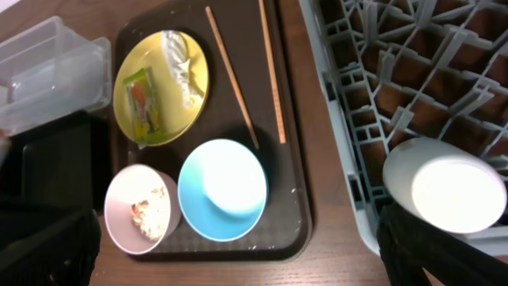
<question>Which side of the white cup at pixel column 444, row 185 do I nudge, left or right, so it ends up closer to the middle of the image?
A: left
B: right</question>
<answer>B</answer>
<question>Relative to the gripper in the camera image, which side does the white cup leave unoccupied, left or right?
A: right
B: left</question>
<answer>B</answer>
